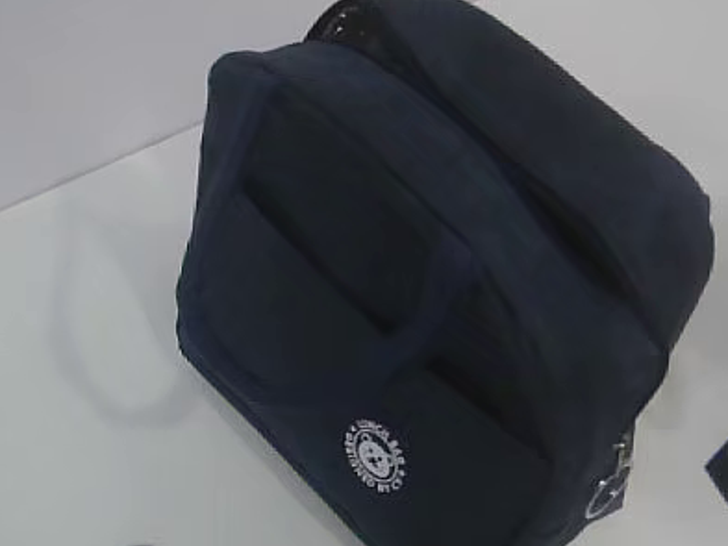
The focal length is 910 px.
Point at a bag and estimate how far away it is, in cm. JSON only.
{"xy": [445, 269], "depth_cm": 32.7}
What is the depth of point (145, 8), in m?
0.57
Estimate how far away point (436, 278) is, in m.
0.33
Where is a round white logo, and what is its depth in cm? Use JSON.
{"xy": [371, 450], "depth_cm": 39.2}
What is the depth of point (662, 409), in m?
0.49
